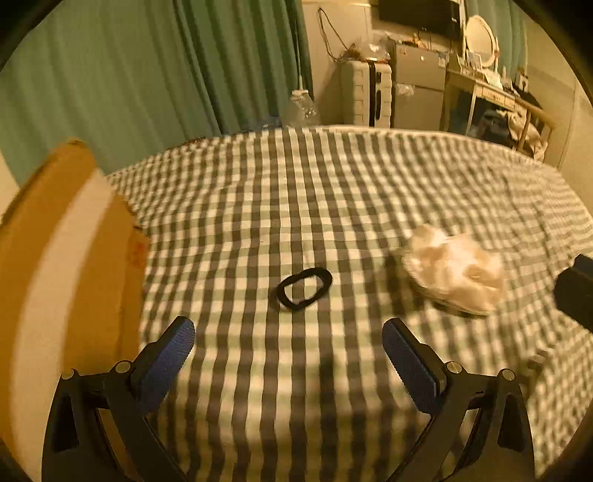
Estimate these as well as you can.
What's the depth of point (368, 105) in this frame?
44.1 in
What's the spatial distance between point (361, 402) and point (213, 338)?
4.2 in
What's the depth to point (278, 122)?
51.4 in
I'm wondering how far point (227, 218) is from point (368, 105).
54.3 in
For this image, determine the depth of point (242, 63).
48.6 in
